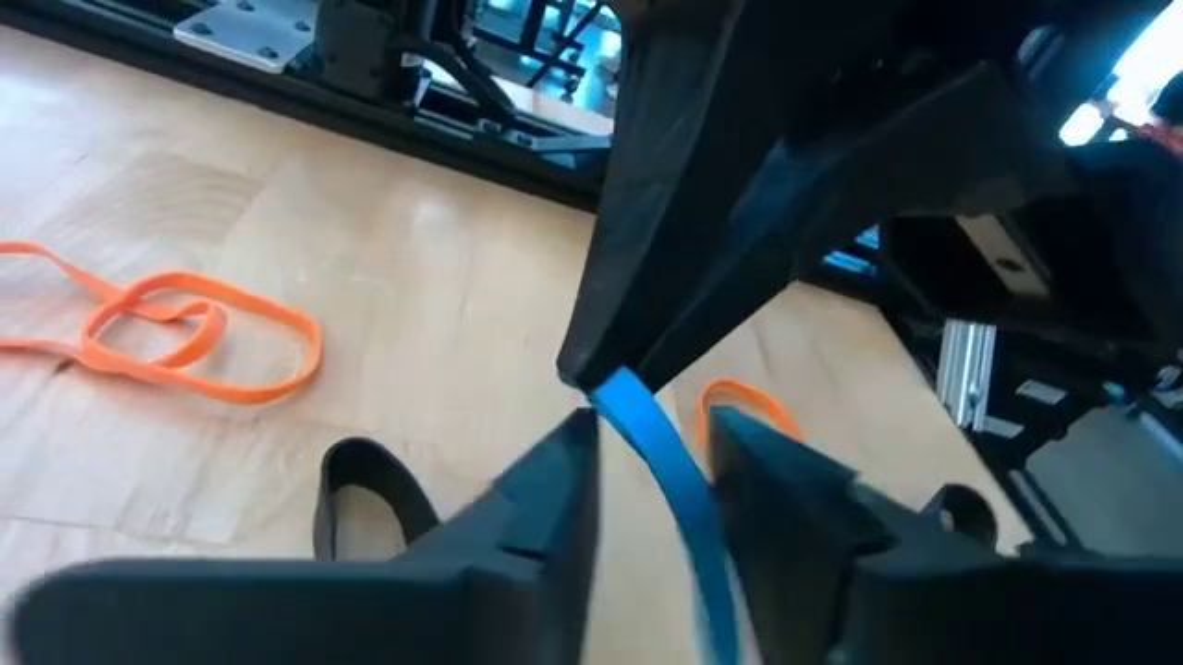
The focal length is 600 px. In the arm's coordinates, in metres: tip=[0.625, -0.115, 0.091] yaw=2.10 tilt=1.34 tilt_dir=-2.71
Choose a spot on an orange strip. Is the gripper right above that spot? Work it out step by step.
Orange strip: pixel (108, 361)
Where the gripper would land: (651, 442)
Error right in the image ≈ -0.130 m
Error up in the image ≈ 0.055 m
Image right, in the arm's axes = (cos(yaw), sin(yaw)) = (cos(2.10), sin(2.10)) = (-0.505, 0.863)
Image up, in the arm's axes = (-sin(yaw), cos(yaw)) = (-0.863, -0.505)
Move = error right × image right + error up × image up = -0.130 × (-0.505, 0.863) + 0.055 × (-0.863, -0.505) = (0.018, -0.140) m
New position = tip + move = (0.625, -0.115) + (0.018, -0.140) = (0.643, -0.255) m
Length of the move = √(0.018² + (-0.140)²) = 0.141 m
Lined up (within 0.02 m)? 0.141 ≥ 0.02, so no
